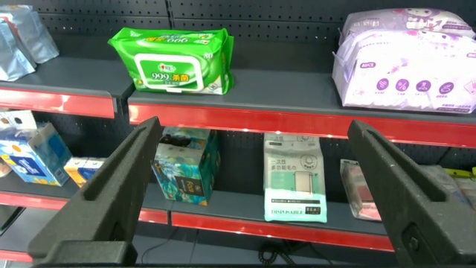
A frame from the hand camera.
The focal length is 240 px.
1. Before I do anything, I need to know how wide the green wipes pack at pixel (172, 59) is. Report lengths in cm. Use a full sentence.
From the image, the width of the green wipes pack at pixel (172, 59) is estimated at 10.8 cm.
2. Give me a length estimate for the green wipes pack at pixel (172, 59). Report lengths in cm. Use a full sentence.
Measured end to end, the green wipes pack at pixel (172, 59) is approximately 18.6 cm.
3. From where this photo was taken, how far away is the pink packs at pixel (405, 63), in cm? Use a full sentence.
Seen from the camera, the pink packs at pixel (405, 63) lies at a depth of 36.5 cm.
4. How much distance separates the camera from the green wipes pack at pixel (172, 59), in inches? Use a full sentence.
The camera sees the green wipes pack at pixel (172, 59) at a depth of 15.7 in.
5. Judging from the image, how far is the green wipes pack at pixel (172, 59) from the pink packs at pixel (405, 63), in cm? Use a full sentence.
Measured in 3D, the distance from the green wipes pack at pixel (172, 59) to the pink packs at pixel (405, 63) is 36.2 cm.
